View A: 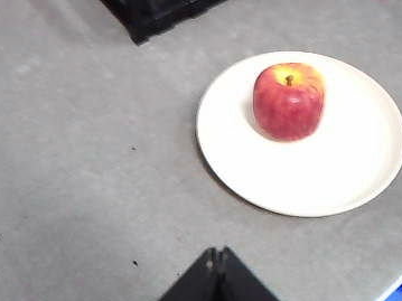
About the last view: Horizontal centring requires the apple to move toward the left.
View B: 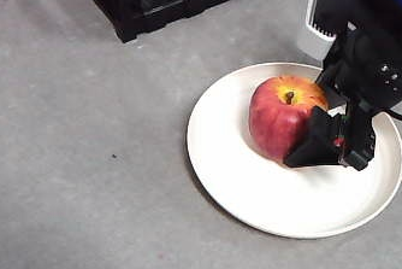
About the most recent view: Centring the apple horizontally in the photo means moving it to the left.
